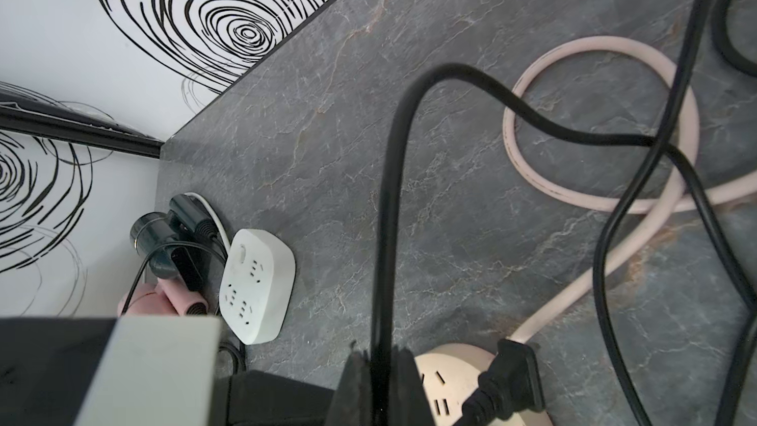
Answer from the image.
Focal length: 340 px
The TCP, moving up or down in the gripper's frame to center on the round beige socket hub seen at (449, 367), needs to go 0.100 m down.
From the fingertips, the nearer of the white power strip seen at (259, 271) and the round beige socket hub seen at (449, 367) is the round beige socket hub.
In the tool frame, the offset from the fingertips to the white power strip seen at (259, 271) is 0.126 m left, 0.152 m down and 0.208 m forward.
